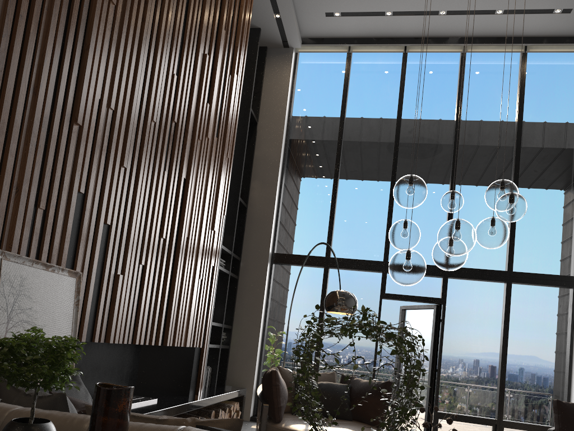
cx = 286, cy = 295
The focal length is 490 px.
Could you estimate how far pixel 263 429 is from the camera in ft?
15.5

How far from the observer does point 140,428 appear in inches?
66.6

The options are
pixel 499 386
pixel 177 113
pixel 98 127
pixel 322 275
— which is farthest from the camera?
pixel 322 275

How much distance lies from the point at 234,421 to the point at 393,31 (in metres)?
7.23

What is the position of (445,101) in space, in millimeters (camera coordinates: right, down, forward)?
(2402, -2931, 7416)

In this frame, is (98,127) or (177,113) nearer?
(98,127)

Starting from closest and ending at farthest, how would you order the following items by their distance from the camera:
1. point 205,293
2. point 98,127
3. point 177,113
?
point 98,127
point 177,113
point 205,293

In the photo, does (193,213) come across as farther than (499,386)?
No

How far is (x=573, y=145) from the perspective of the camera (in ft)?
23.0

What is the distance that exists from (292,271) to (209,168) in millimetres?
2598

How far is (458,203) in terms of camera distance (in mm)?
3662

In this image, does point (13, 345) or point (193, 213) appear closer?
point (13, 345)

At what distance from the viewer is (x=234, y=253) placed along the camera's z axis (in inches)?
291

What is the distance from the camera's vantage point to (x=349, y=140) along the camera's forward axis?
300 inches

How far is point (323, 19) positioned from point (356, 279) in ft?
12.7

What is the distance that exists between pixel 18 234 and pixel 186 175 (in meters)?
2.36

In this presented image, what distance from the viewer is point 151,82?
392 cm

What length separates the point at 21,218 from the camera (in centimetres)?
264

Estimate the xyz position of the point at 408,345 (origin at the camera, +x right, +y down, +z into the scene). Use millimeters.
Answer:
(320, 131, 1289)

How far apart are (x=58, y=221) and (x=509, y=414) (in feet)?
20.3

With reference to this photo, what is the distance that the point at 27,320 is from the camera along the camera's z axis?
8.88 ft

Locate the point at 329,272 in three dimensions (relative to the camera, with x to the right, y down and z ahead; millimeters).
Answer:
(648, -347, 7413)

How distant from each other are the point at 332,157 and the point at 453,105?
1.95 m
